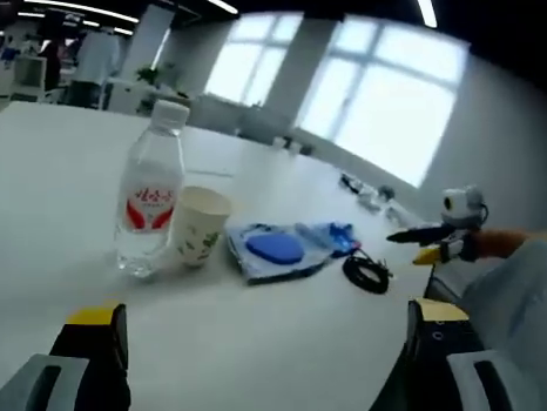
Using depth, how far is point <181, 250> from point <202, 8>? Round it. 565 centimeters
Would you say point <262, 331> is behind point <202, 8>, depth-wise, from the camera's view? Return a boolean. false
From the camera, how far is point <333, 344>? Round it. 26 centimeters
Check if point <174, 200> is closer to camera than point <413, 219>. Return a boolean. true
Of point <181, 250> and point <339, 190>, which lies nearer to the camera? point <181, 250>
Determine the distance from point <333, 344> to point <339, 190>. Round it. 94 centimeters
